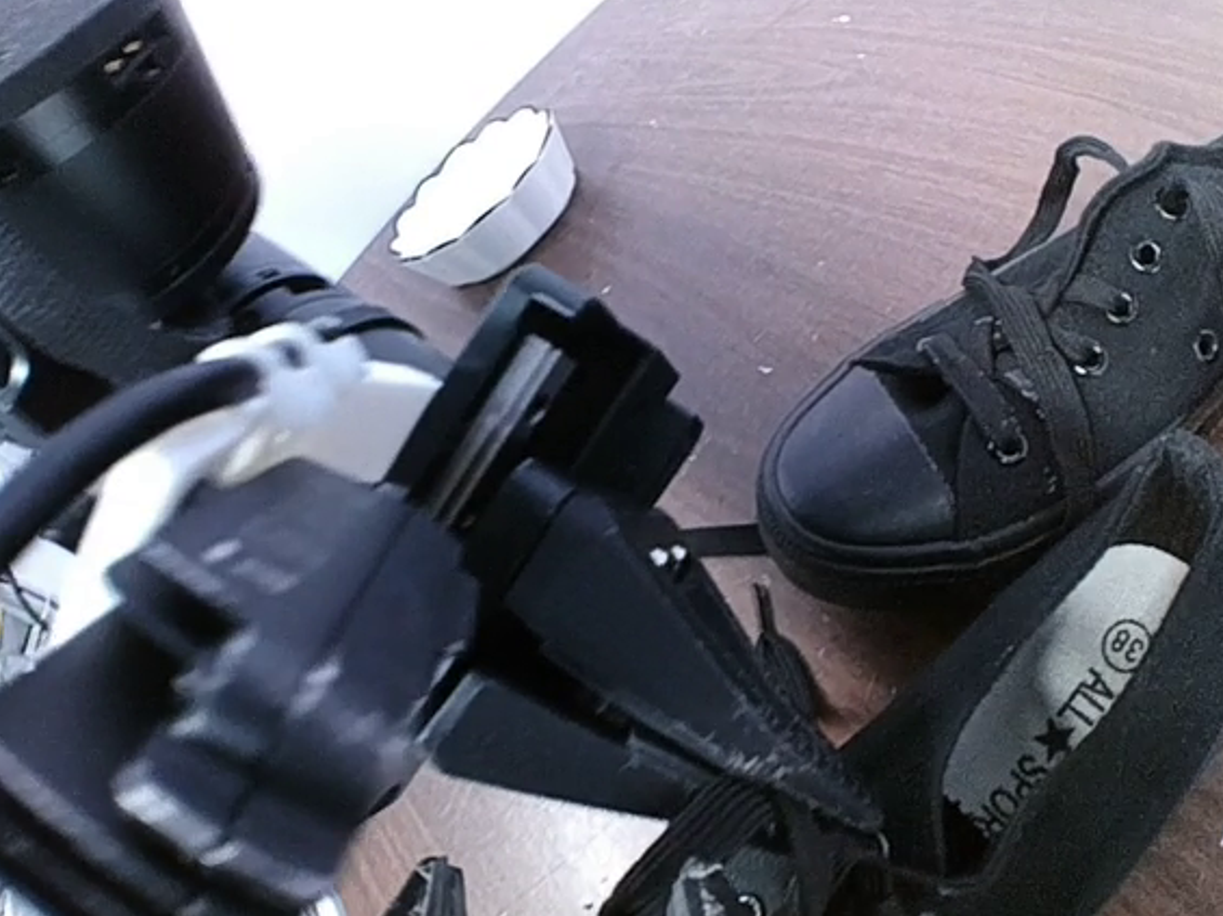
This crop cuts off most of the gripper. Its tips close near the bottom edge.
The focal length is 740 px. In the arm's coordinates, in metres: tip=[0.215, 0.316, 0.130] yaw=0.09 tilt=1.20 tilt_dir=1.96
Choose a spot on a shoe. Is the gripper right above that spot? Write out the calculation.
Shoe: at (1033, 761)
Going straight down, the gripper lands at: (658, 903)
Offset right in the picture ≈ 0.063 m
Offset up in the picture ≈ 0.022 m
Picture right, in the arm's axes = (cos(yaw), sin(yaw)) = (cos(0.09), sin(0.09)) = (0.996, 0.090)
Picture up, in the arm's axes = (-sin(yaw), cos(yaw)) = (-0.090, 0.996)
Move = offset right × picture right + offset up × picture up = 0.063 × (0.996, 0.090) + 0.022 × (-0.090, 0.996) = (0.061, 0.028) m
New position = tip + move = (0.215, 0.316) + (0.061, 0.028) = (0.276, 0.344) m
Distance to move = √(0.061² + 0.028²) = 0.067 m
Lined up (within 0.02 m)? 0.067 ≥ 0.02, so no
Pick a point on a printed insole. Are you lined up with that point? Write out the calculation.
Printed insole: at (1068, 674)
Going straight down, the gripper lands at: (658, 903)
Offset right in the picture ≈ 0.078 m
Offset up in the picture ≈ 0.039 m
Picture right, in the arm's axes = (cos(yaw), sin(yaw)) = (cos(0.09), sin(0.09)) = (0.996, 0.090)
Picture up, in the arm's axes = (-sin(yaw), cos(yaw)) = (-0.090, 0.996)
Move = offset right × picture right + offset up × picture up = 0.078 × (0.996, 0.090) + 0.039 × (-0.090, 0.996) = (0.074, 0.046) m
New position = tip + move = (0.215, 0.316) + (0.074, 0.046) = (0.289, 0.362) m
Distance to move = √(0.074² + 0.046²) = 0.087 m
Lined up (within 0.02 m)? 0.087 ≥ 0.02, so no
